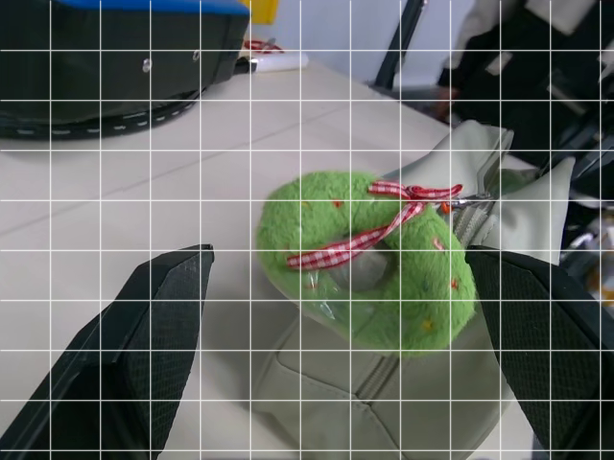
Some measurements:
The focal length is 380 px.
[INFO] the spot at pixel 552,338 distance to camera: 69 millimeters
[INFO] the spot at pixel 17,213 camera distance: 283 millimeters
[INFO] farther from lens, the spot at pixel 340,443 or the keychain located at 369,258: The spot at pixel 340,443
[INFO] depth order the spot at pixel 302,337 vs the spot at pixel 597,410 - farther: The spot at pixel 302,337
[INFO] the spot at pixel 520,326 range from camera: 79 millimeters
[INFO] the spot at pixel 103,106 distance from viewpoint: 325 millimeters
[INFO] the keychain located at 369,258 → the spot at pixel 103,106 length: 306 millimeters
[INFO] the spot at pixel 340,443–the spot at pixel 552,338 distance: 145 millimeters
